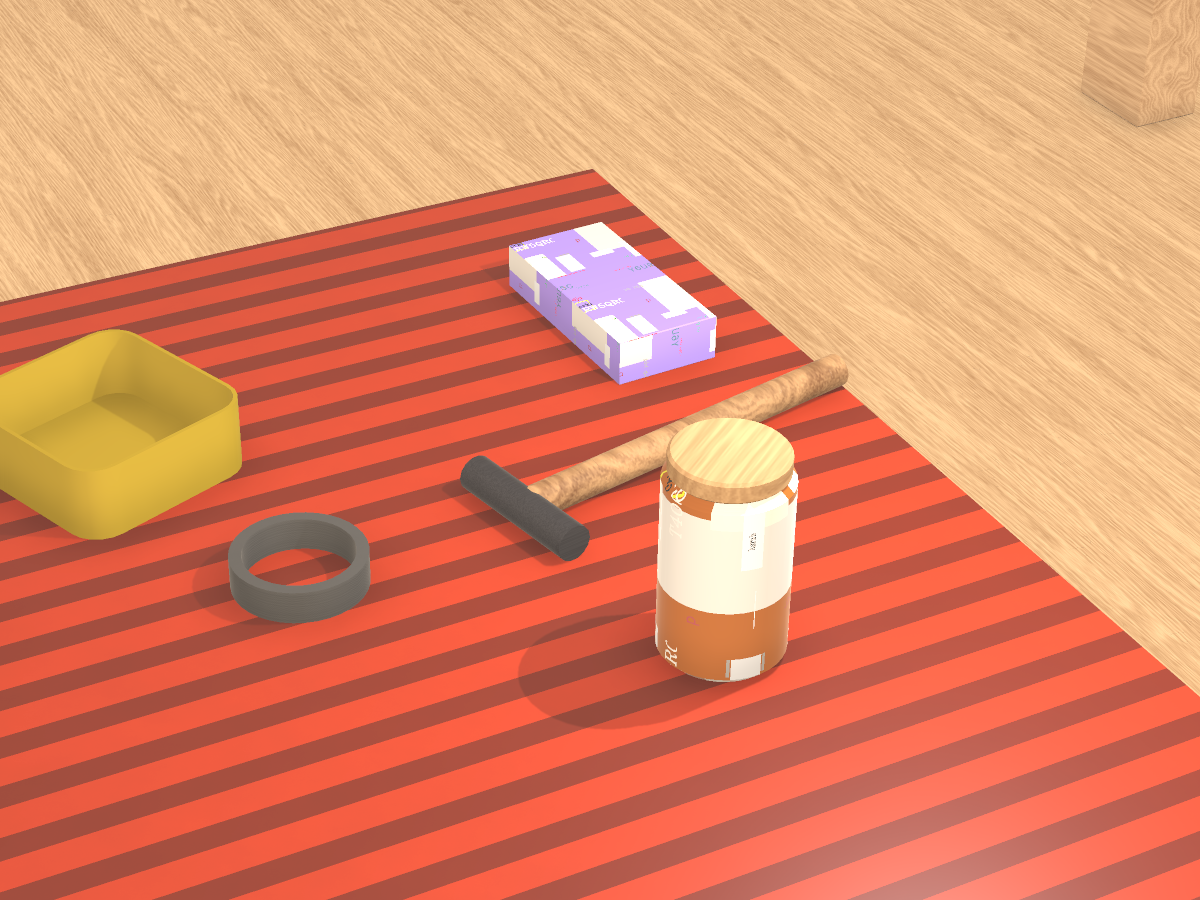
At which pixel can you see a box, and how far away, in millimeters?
(612, 302), 1957 millimeters

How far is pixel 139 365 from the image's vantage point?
6.165 ft

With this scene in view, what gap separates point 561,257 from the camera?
2.016 meters

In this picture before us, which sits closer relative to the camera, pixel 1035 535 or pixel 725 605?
pixel 725 605

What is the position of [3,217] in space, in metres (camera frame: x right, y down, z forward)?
(-0.918, -0.358, 3.964)

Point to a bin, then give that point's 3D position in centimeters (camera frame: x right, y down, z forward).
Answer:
(108, 422), at (-35.6, -2.0, 186.7)

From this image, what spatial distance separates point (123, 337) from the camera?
1874mm

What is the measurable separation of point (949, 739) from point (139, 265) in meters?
2.476

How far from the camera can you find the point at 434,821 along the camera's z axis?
151.2 centimetres

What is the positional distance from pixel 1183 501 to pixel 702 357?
1.561 metres

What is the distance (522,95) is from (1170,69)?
1.080m

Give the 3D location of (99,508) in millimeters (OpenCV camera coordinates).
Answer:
(-337, 39, 1735)

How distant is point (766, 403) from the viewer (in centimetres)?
187.1

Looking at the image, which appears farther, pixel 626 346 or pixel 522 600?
pixel 626 346

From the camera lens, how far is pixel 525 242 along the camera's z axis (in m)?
2.036

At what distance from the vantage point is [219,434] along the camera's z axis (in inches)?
70.45

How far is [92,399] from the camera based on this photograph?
189.2 cm

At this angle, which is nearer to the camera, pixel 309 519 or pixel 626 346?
pixel 309 519

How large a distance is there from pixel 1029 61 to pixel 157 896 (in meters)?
3.347
